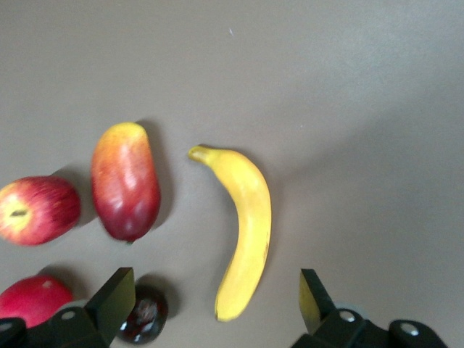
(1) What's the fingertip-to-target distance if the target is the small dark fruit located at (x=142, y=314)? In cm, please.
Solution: 16.5 centimetres
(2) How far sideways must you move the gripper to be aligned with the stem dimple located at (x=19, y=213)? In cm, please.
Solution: 19.5 centimetres left
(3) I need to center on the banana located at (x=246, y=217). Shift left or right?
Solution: right
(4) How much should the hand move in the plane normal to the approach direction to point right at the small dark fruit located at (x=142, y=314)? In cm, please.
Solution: 8.3 centimetres left, 8.8 centimetres down
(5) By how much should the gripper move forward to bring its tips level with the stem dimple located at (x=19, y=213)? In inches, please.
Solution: 4.1 inches
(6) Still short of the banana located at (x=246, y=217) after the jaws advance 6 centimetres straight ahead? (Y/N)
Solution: Y
